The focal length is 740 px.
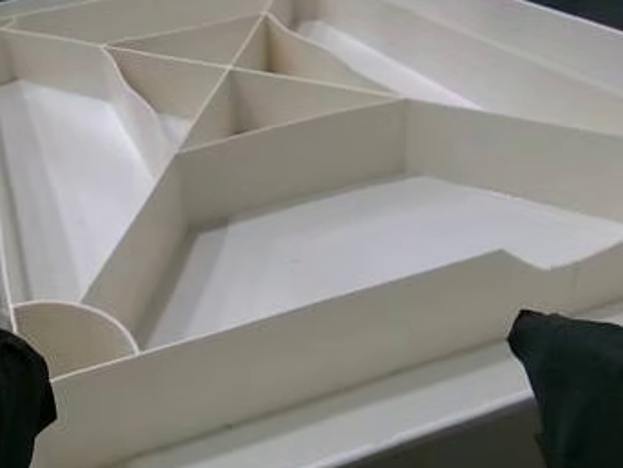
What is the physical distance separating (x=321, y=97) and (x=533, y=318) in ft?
0.77

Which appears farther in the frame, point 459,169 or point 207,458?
point 459,169

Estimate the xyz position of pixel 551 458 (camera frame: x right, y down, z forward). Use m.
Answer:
(0.030, 0.029, 0.096)

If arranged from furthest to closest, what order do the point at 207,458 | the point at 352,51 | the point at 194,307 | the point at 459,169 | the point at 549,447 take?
1. the point at 352,51
2. the point at 459,169
3. the point at 194,307
4. the point at 207,458
5. the point at 549,447

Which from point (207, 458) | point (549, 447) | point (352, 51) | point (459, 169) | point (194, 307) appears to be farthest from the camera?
point (352, 51)

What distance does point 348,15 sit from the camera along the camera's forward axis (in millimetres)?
483

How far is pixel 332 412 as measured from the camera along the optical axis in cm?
18.0

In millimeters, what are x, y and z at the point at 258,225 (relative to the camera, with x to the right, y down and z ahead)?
(-21, -3, 279)

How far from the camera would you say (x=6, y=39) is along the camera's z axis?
46.2cm

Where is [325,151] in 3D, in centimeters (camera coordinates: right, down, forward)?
(0.5, -3.2, 29.2)

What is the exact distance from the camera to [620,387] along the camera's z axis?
0.08m

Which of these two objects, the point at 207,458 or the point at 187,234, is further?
the point at 187,234

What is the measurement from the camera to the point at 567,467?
0.09m

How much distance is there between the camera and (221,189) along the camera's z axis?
282 mm

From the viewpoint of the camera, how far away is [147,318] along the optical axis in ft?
0.76

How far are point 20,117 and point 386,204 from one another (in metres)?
0.23

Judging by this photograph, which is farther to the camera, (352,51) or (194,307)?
(352,51)

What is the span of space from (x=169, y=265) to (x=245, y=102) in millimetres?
112

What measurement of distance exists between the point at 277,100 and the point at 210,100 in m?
0.03

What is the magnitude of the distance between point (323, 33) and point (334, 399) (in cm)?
35.5

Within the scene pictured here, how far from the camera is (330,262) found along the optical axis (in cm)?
25.7

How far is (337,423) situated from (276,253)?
97 mm

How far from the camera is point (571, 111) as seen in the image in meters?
0.32
